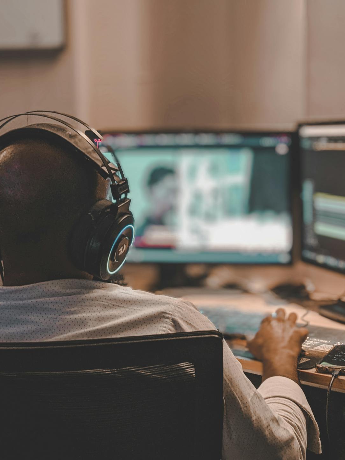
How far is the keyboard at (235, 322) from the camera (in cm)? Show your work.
Endpoints: (198, 308), (263, 318)
Actual size ~ 17.0 cm
Apparent size = sqrt((263 - 198)**2 + (318 - 308)**2) = 66 px
Focal length ~ 590 px
Distance from the camera = focal length * actual size / apparent size = 590 * 17.0 / 66 = 152.0 cm
